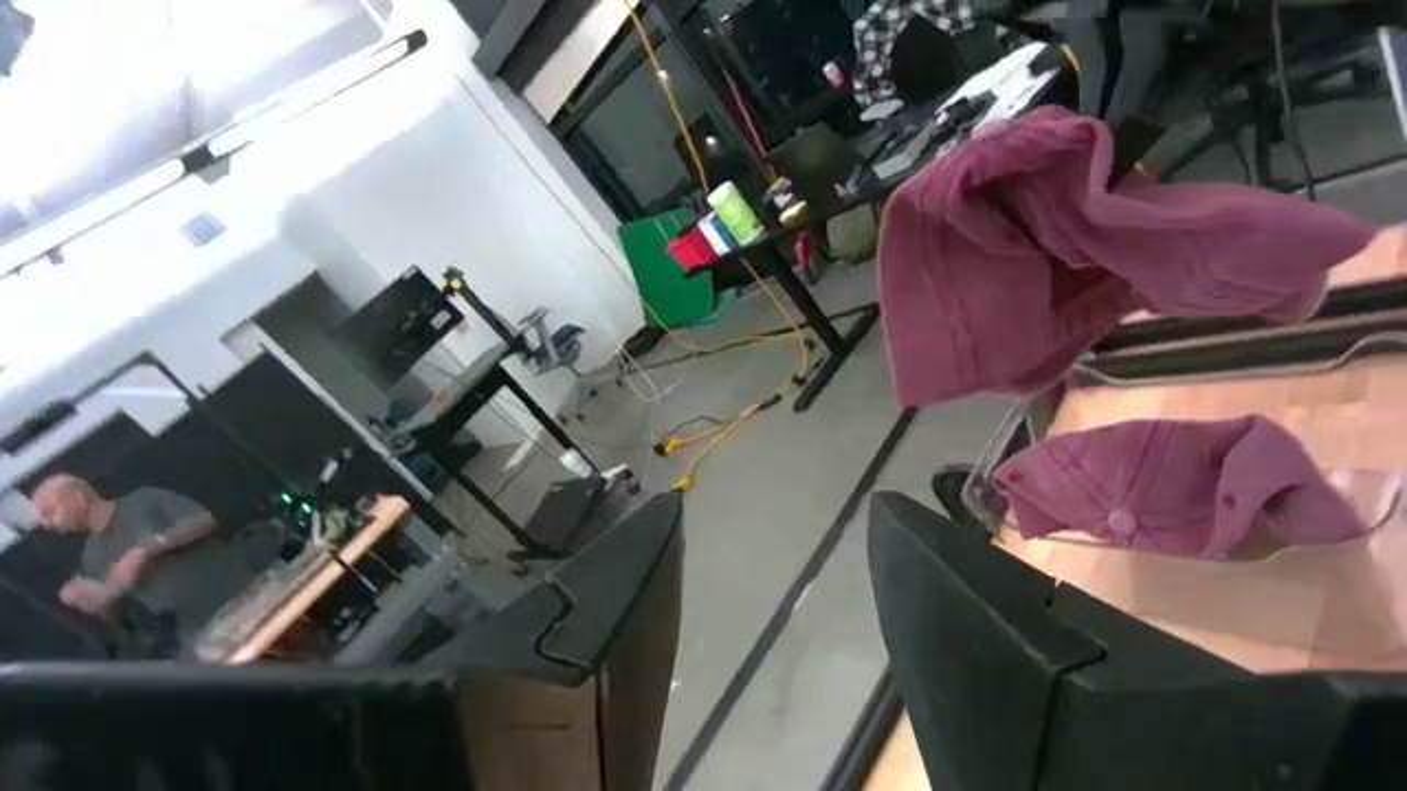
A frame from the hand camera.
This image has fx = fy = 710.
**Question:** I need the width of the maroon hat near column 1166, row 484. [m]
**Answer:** 0.079 metres

